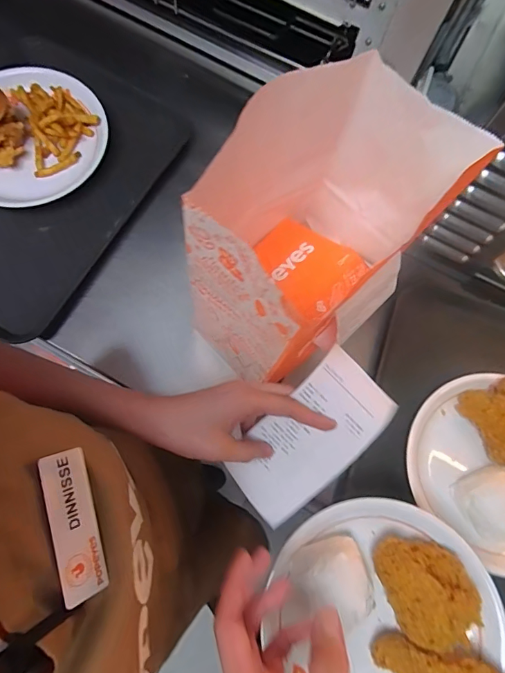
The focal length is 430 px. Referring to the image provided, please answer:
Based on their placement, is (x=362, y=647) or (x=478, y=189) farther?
(x=478, y=189)

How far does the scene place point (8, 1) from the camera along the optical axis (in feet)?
2.53

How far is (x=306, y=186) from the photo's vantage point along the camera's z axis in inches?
19.62

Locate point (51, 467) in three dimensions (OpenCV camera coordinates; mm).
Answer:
(-103, 67, 214)

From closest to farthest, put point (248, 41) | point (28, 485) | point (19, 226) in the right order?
point (28, 485) < point (19, 226) < point (248, 41)

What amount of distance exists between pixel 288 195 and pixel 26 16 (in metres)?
0.69

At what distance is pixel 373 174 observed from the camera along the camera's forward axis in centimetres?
43.5

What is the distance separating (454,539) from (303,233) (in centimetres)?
36.5

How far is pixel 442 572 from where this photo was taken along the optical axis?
39.9 cm

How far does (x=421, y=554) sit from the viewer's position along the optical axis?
0.41 meters

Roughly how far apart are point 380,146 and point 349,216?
0.12m

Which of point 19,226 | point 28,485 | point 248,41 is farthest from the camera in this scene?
point 248,41

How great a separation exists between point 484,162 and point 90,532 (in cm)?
35.9

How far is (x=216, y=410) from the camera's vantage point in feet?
1.12

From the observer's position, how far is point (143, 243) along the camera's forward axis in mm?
588

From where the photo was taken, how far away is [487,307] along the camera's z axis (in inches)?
23.84

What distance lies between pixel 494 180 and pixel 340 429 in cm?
30.1

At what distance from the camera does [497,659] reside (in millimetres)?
393

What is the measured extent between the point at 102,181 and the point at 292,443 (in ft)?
1.46

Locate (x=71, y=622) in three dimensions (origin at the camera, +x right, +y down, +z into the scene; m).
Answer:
(-0.089, 0.141, 0.205)

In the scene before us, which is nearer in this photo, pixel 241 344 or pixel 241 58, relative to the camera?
pixel 241 344

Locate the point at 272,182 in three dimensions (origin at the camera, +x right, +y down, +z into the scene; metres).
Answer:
(0.018, -0.154, 0.439)

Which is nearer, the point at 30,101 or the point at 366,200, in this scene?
the point at 366,200
